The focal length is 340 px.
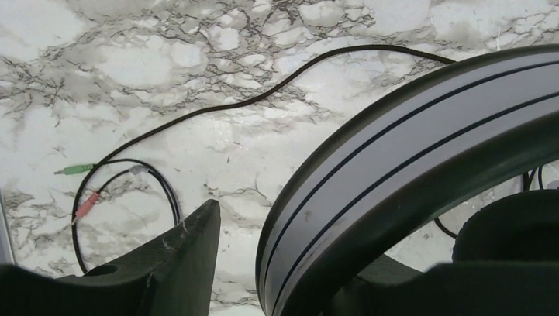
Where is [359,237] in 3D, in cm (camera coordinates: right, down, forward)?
(1.8, 1.8, 7.4)

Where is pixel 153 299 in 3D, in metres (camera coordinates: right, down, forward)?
(-0.026, 0.029, 0.067)

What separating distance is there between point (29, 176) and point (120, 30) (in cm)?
19.6

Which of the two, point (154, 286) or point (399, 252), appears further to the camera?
point (399, 252)

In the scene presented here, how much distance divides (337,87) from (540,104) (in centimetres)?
24.7

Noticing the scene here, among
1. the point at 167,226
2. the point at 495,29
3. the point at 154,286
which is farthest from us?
the point at 167,226

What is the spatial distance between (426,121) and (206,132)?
275mm

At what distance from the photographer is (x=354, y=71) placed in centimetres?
31.1

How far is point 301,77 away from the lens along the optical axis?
1.045 ft

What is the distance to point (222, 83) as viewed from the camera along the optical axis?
33.0 cm

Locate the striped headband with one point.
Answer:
(428, 145)

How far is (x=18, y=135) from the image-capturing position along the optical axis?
369mm

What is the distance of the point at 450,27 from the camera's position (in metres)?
0.295

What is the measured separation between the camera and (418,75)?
30.4cm

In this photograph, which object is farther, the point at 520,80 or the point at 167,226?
the point at 167,226

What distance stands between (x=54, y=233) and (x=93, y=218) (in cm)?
5.5

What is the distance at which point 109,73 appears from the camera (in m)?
0.346

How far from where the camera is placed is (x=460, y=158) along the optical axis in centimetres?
7.2
